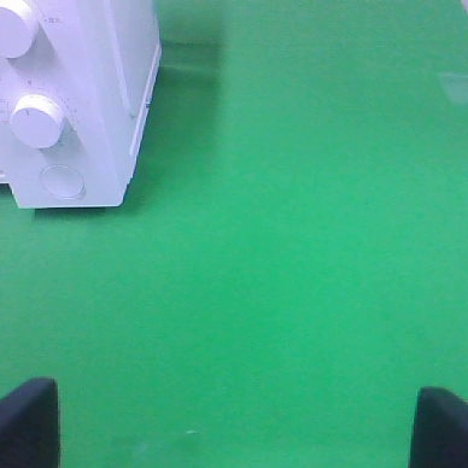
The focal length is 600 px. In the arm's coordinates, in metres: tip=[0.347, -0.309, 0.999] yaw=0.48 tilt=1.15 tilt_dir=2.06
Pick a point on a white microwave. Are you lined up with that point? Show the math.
White microwave: at (25, 95)
Where the gripper would land if lowered straight down: below the image
Gap right in the image ≈ -0.153 m
Gap up in the image ≈ 0.340 m
Image right, in the arm's axes = (cos(yaw), sin(yaw)) = (cos(0.48), sin(0.48)) = (0.887, 0.462)
Image up, in the arm's axes = (-sin(yaw), cos(yaw)) = (-0.462, 0.887)
Move = gap right × image right + gap up × image up = -0.153 × (0.887, 0.462) + 0.340 × (-0.462, 0.887) = (-0.293, 0.231) m
Goal = tip + move = (0.347, -0.309) + (-0.293, 0.231) = (0.054, -0.078) m
Length of the move = √((-0.293)² + 0.231²) = 0.373 m
Lined up (within 0.02 m)? 0.373 ≥ 0.02, so no
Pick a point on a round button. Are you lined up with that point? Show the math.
Round button: at (6, 23)
Where the gripper would land if lowered straight down: below the image
Gap right in the image ≈ -0.147 m
Gap up in the image ≈ 0.327 m
Image right, in the arm's axes = (cos(yaw), sin(yaw)) = (cos(0.48), sin(0.48)) = (0.887, 0.462)
Image up, in the arm's axes = (-sin(yaw), cos(yaw)) = (-0.462, 0.887)
Move = gap right × image right + gap up × image up = -0.147 × (0.887, 0.462) + 0.327 × (-0.462, 0.887) = (-0.281, 0.222) m
Goal = tip + move = (0.347, -0.309) + (-0.281, 0.222) = (0.066, -0.087) m
Length of the move = √((-0.281)² + 0.222²) = 0.358 m
Lined up (within 0.02 m)? 0.358 ≥ 0.02, so no
